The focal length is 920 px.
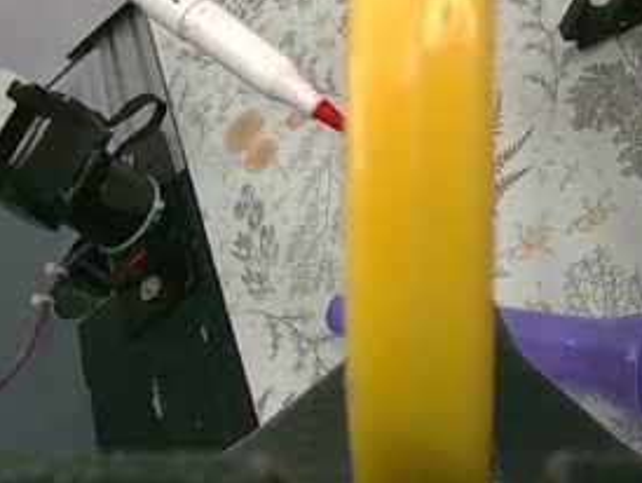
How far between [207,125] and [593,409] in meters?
0.428

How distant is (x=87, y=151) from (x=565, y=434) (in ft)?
1.971

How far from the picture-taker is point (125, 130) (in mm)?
814

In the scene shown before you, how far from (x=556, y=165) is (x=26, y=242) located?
514 millimetres

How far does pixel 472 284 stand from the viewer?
0.059 metres

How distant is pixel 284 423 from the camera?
0.292ft

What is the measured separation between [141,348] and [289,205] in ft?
0.473

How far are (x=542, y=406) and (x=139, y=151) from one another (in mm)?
718

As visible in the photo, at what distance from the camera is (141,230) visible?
0.710 meters

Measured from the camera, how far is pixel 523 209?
0.506 m

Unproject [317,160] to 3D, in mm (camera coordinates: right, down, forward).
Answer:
(-1, -56, 642)

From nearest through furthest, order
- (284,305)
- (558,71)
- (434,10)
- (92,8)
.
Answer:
(434,10)
(558,71)
(284,305)
(92,8)

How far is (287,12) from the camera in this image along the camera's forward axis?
30.01 inches

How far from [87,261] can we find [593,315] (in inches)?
16.77

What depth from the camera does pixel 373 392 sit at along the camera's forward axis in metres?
0.062

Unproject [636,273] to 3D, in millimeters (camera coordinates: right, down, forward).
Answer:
(156, 16, 442)

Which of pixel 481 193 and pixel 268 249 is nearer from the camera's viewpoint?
pixel 481 193

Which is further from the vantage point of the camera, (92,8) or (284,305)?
(92,8)

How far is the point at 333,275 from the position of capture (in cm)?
57.8

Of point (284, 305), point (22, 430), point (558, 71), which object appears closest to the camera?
point (558, 71)

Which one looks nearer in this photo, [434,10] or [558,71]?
[434,10]

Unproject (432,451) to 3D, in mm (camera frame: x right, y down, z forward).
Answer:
(8, 14, 63)

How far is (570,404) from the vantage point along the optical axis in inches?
3.65
